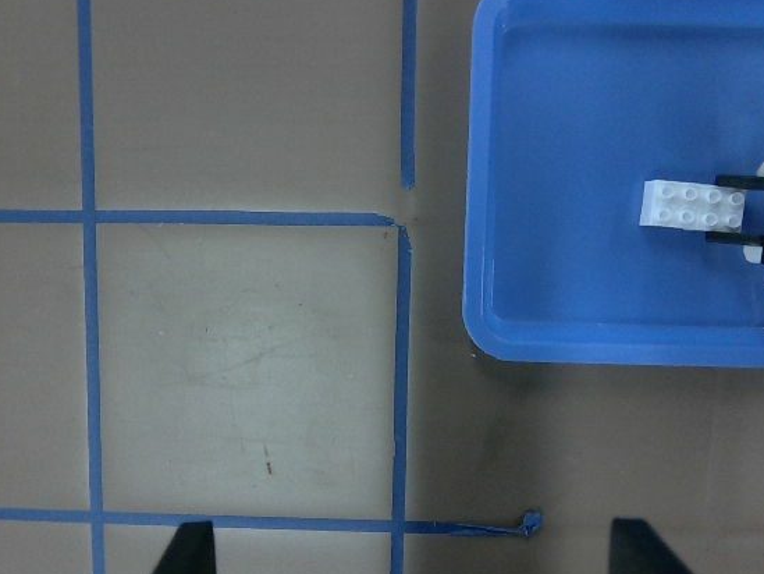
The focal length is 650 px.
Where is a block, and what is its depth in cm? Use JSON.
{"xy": [682, 205], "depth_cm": 45.3}
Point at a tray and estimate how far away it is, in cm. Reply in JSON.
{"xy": [617, 82], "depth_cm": 46.4}
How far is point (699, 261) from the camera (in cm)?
47.6
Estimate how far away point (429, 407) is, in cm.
49.7
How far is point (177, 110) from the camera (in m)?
0.48
